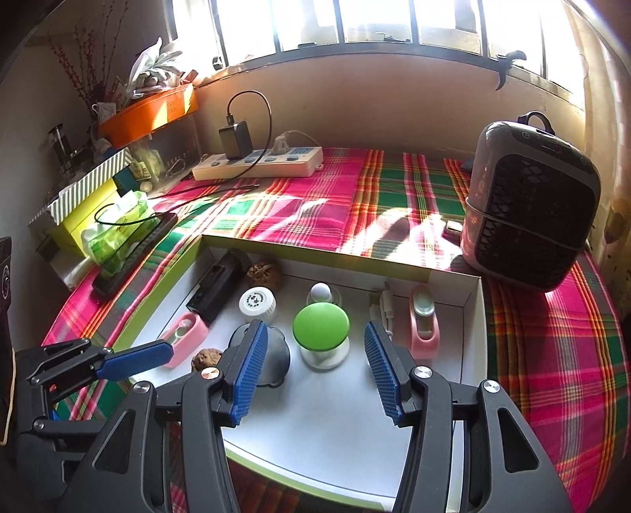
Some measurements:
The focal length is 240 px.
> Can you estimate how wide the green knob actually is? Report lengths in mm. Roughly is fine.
I'd estimate 33 mm.
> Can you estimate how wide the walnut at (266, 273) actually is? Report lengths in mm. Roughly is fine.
I'd estimate 28 mm.
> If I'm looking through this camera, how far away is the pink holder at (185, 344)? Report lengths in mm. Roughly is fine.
157 mm.
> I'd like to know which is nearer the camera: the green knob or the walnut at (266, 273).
The green knob.
